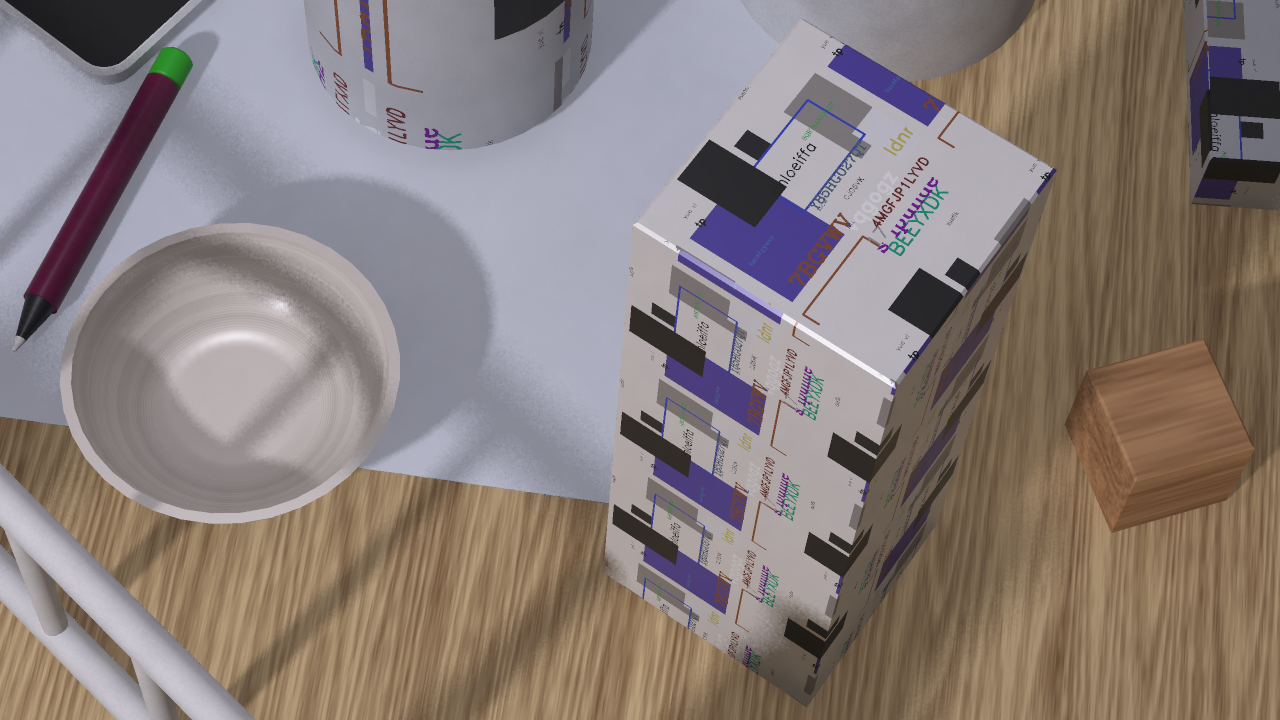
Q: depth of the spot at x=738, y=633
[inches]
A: ~29.3 inches.
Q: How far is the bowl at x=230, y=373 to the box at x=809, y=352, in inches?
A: ~9.6 inches.
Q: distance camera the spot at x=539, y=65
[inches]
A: ~31.6 inches.
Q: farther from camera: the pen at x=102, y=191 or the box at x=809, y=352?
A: The pen.
